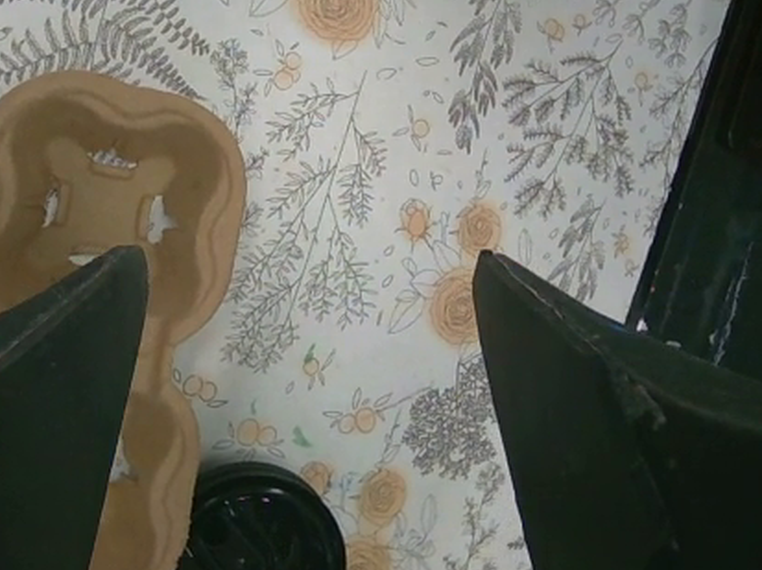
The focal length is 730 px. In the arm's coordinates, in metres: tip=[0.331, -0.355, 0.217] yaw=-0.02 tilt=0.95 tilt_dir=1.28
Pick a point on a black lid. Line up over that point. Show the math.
Black lid: at (266, 552)
Going straight down, the gripper lands at: (170, 230)
Error right in the image: about 0.044 m
Error up in the image: about -0.146 m
Image right, in the arm's axes = (cos(yaw), sin(yaw)) = (cos(-0.02), sin(-0.02)) = (1.000, -0.020)
Image up, in the arm's axes = (-sin(yaw), cos(yaw)) = (0.020, 1.000)
Move = error right * image right + error up * image up = 0.044 * (1.000, -0.020) + (-0.146) * (0.020, 1.000) = (0.041, -0.147) m
Goal = tip + move = (0.331, -0.355) + (0.041, -0.147) = (0.372, -0.502) m
Distance to move = sqrt(0.041^2 + (-0.147)^2) = 0.153 m
Already lined up (within 0.02 m)? 0.153 >= 0.02, so no
